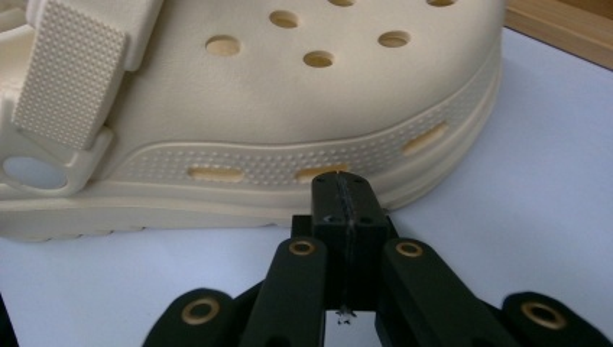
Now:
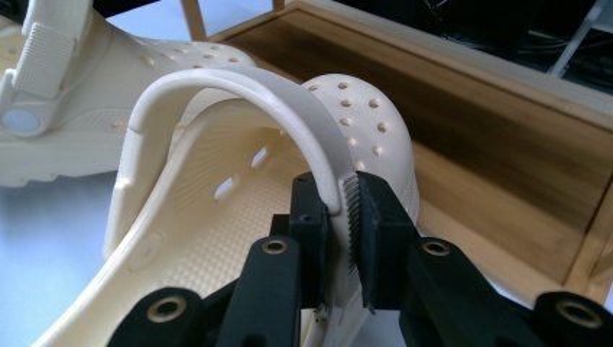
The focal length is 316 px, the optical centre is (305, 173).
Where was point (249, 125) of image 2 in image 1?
out of view
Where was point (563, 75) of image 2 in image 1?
out of view
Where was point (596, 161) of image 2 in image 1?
out of view
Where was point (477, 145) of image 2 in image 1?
out of view
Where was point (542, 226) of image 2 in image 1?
out of view
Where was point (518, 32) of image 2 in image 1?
out of view
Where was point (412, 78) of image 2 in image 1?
out of view
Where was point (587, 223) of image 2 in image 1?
out of view
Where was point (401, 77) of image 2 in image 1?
out of view
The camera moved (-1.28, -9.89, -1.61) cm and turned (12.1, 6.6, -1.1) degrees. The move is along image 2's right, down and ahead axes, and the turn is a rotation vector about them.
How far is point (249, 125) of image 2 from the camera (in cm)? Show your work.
Same point in image 1: out of view, so can't triangulate
Depth by eye ≈ 17.0 cm
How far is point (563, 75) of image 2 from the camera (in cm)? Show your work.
Same point in image 1: out of view, so can't triangulate
Depth by eye ≈ 167.6 cm
